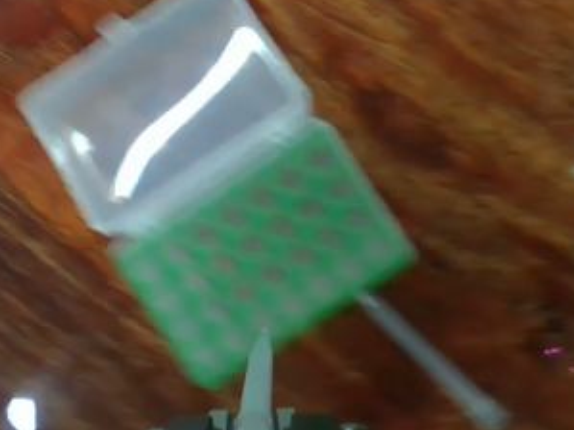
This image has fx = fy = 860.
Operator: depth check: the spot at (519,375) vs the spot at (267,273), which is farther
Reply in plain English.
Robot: Of the spot at (519,375) and the spot at (267,273), the one with the larger depth is the spot at (519,375).
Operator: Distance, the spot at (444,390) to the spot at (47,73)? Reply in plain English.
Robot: The straight-line distance between the spot at (444,390) and the spot at (47,73) is 328 millimetres.
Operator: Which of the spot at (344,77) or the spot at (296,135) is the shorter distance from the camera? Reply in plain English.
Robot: Comparing the spot at (344,77) with the spot at (296,135), the nearer to the camera is the spot at (296,135).
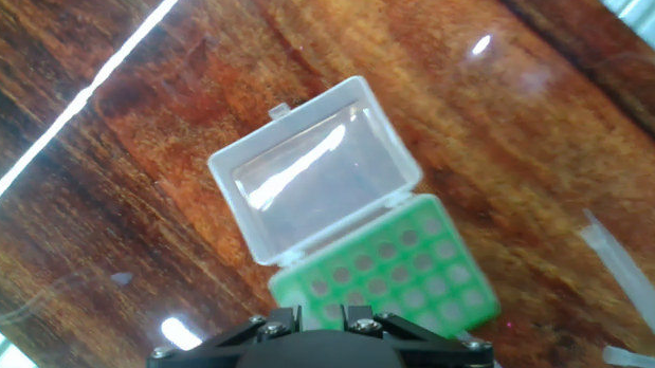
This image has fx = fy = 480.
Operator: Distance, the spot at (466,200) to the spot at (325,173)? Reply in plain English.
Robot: The straight-line distance between the spot at (466,200) and the spot at (325,173) is 132 millimetres.
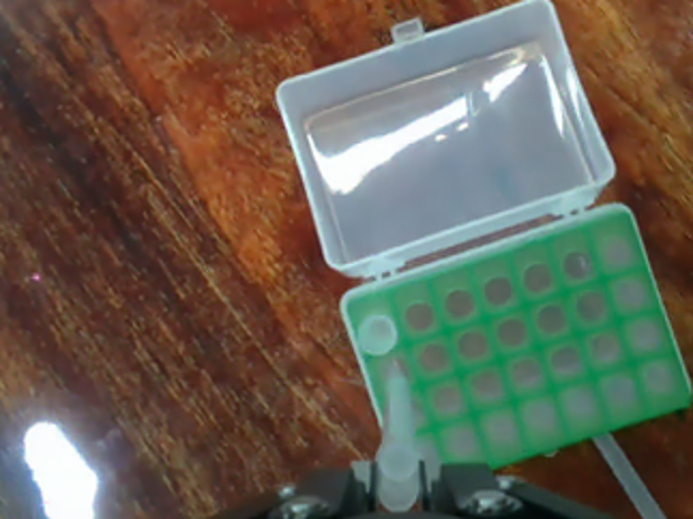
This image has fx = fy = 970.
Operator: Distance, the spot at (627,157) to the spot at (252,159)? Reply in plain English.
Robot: The straight-line distance between the spot at (627,157) and the spot at (252,159) is 213 millimetres.
